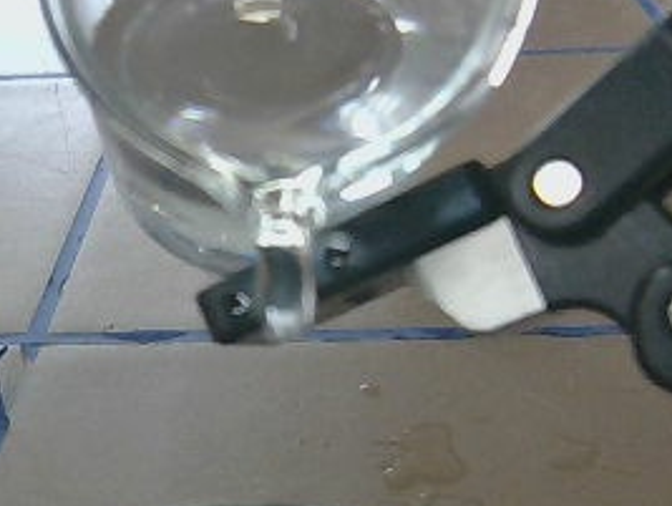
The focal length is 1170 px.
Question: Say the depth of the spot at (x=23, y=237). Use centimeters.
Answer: 67.2 cm

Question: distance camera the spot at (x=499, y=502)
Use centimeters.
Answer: 45.6 cm

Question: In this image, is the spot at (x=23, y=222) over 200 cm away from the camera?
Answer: no

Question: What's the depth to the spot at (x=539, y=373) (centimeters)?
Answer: 53.5 cm

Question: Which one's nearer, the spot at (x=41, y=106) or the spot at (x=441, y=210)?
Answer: the spot at (x=441, y=210)

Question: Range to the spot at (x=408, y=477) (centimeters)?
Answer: 47.0 cm

